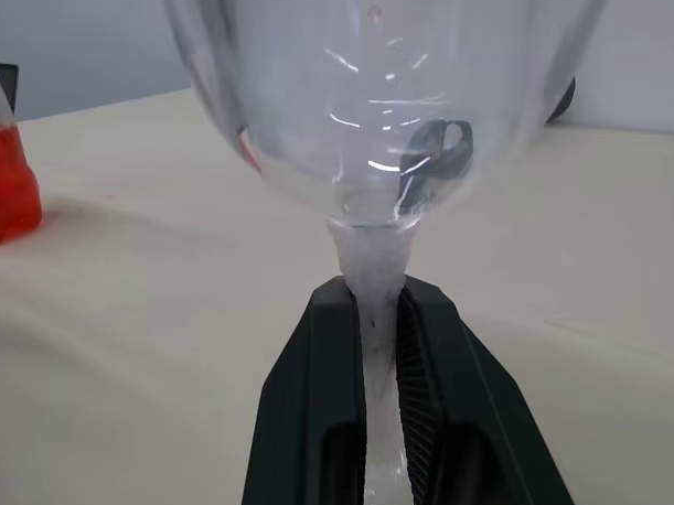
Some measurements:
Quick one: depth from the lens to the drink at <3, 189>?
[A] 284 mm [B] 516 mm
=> A
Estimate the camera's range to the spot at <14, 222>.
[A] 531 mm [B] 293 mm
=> B
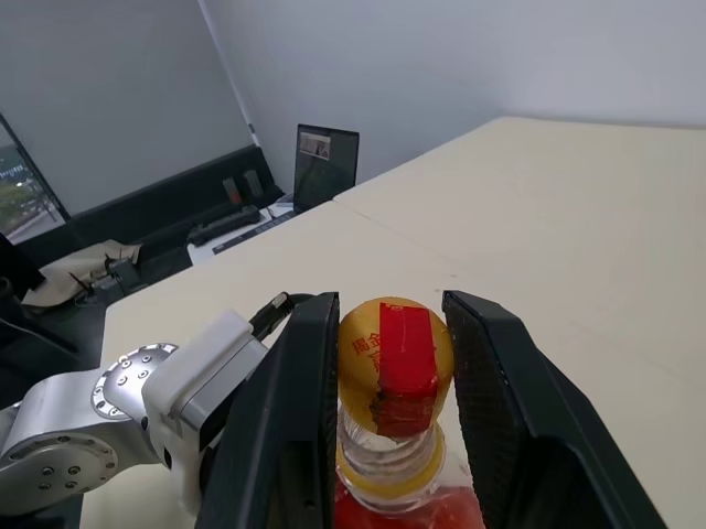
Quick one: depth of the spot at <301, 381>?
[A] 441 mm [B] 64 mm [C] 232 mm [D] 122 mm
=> B
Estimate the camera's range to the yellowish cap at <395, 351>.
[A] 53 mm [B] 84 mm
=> B
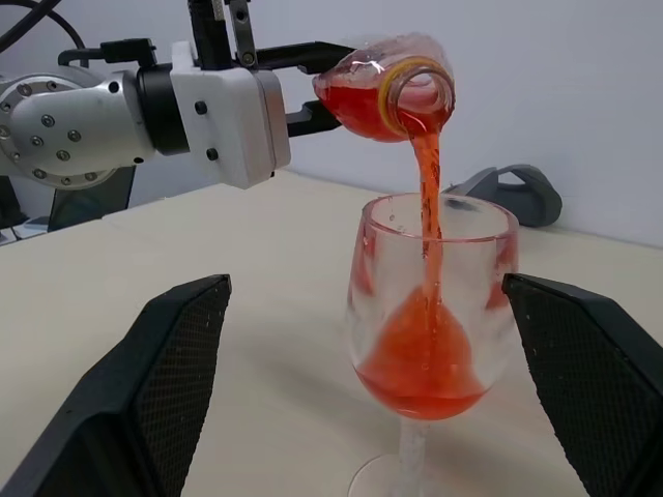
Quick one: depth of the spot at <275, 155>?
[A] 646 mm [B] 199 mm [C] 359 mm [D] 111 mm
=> B
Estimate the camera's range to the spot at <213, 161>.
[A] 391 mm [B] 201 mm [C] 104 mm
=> B
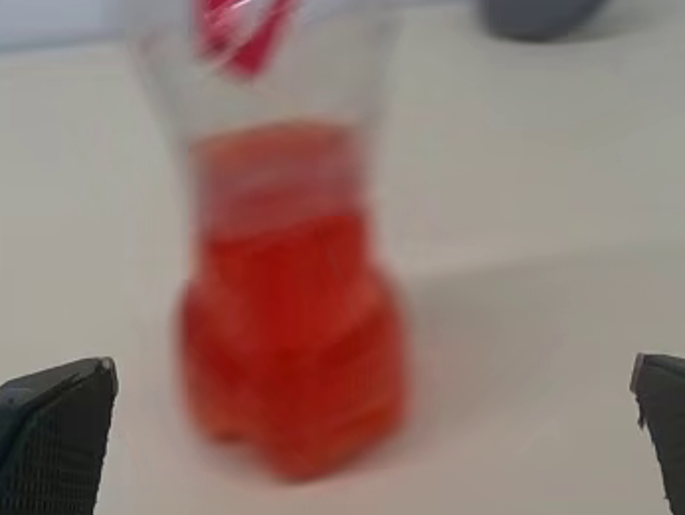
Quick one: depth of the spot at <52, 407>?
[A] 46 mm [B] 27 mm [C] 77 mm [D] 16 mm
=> C
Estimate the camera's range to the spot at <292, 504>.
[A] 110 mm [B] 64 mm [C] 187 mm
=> C
